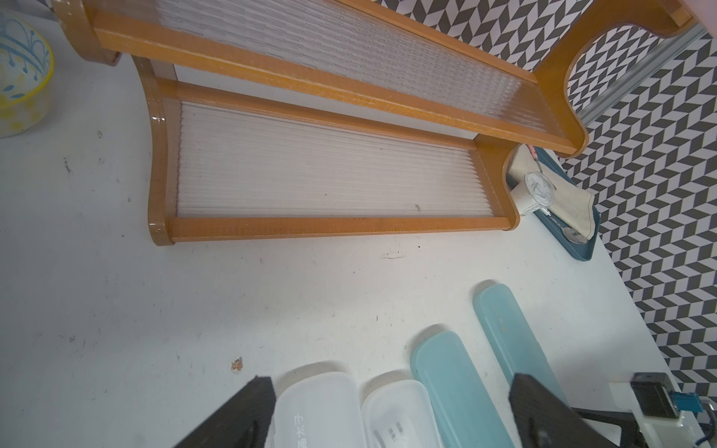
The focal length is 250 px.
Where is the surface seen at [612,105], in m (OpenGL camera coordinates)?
(0.602, 0.326, -0.647)

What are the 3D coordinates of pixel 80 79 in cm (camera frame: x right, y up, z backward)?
(-31.3, 15.7, -26.4)

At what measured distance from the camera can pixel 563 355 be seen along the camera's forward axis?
1.342ft

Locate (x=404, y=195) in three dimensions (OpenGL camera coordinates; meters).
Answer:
(0.040, 0.062, -0.385)

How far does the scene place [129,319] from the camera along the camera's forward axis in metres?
0.210

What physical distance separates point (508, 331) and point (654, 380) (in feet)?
0.473

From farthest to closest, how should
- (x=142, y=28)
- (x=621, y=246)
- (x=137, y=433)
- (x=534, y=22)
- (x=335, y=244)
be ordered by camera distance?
(x=621, y=246) → (x=534, y=22) → (x=335, y=244) → (x=137, y=433) → (x=142, y=28)

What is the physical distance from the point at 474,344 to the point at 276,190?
320mm

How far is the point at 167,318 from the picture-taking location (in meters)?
0.221

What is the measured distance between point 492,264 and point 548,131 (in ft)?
0.658

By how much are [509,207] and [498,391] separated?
11.13 inches

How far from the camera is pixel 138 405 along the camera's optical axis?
0.634ft

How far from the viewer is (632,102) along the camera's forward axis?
0.620m

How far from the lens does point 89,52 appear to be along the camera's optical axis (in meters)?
0.134

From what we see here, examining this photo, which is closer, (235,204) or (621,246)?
(235,204)

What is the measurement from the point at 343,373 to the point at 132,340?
7.13 inches

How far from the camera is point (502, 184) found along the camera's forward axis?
18.20 inches

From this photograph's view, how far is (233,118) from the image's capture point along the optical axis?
1.026 ft

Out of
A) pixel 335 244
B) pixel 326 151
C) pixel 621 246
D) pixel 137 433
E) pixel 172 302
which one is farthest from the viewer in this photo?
pixel 621 246

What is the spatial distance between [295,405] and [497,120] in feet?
1.138

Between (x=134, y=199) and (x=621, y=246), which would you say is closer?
(x=134, y=199)

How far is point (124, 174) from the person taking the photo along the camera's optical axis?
249 millimetres
